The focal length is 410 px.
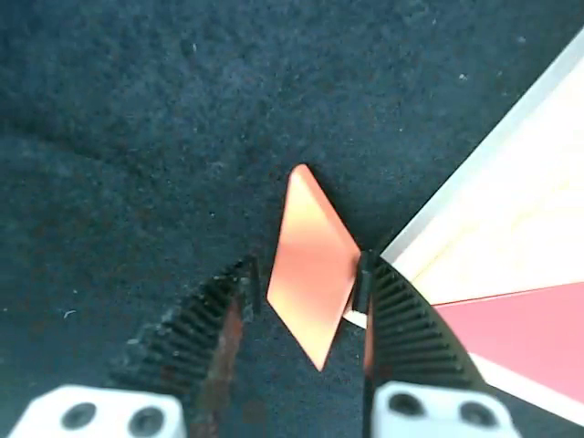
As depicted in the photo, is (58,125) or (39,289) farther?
(39,289)

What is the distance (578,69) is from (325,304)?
0.10 metres

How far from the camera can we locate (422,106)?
11.1 centimetres

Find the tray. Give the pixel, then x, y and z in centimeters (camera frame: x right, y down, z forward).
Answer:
[497,146], at (5.8, -1.8, 11.3)

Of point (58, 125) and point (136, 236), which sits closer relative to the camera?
point (58, 125)

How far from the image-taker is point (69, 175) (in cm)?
12.1

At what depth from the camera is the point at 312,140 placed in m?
0.12

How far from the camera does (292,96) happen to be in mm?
110

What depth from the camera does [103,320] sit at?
154mm

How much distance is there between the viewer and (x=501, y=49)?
0.338 feet

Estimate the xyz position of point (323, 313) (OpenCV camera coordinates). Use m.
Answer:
(0.012, 0.034, 0.138)

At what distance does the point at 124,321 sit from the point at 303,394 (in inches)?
3.12

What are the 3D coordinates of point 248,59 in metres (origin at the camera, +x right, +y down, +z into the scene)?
(-0.010, -0.039, 0.105)

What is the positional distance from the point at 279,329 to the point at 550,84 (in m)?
0.12

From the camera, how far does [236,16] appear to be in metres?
0.10

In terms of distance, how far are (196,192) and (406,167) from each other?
62mm

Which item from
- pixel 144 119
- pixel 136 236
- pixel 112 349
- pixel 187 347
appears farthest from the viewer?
pixel 112 349

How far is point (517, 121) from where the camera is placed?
110mm
